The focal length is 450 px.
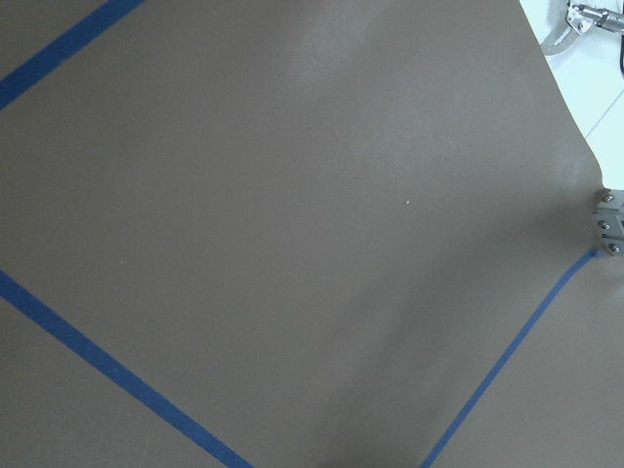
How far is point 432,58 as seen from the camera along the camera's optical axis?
1.103ft

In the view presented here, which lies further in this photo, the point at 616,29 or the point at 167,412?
the point at 616,29

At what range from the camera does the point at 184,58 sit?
0.852ft

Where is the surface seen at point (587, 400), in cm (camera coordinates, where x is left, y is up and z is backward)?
(-29.7, -17.7, -48.5)

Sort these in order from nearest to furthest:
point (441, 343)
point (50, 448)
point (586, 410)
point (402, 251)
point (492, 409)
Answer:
point (50, 448) → point (402, 251) → point (441, 343) → point (492, 409) → point (586, 410)

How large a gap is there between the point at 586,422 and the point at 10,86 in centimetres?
59.3

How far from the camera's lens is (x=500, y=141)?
0.378 meters

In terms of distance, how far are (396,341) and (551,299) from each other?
0.183m

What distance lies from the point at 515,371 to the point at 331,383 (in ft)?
0.657

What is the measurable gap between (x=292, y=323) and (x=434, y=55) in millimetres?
222

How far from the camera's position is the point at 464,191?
0.368m

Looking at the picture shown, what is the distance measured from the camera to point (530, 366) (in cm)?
43.5

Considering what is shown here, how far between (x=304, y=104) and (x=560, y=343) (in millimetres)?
354

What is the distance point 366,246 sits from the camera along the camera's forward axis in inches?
13.11

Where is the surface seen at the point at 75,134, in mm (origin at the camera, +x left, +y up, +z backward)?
(126, 54, -241)

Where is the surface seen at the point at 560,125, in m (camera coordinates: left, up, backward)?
(-0.224, 0.100, -0.408)

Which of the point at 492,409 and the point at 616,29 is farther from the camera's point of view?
the point at 616,29

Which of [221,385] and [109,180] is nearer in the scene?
[109,180]

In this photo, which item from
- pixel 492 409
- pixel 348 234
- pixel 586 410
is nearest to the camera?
pixel 348 234

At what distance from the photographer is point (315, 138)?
0.995 feet

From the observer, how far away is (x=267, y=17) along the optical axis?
0.911 feet

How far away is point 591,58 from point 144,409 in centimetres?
63.3

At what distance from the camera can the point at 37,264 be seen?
241 mm
